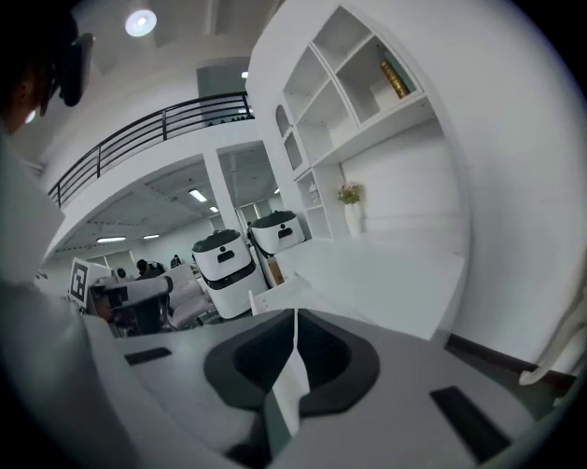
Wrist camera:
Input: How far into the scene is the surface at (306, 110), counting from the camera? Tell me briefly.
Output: Maybe 68 cm.
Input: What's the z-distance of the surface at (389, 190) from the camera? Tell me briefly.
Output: Roughly 68 cm.
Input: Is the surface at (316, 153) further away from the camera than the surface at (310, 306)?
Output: Yes
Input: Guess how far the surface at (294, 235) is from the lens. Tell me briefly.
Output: Around 156 cm.
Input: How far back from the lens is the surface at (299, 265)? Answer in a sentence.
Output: It's about 74 cm away.
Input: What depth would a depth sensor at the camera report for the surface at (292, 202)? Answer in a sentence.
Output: I'd estimate 197 cm.
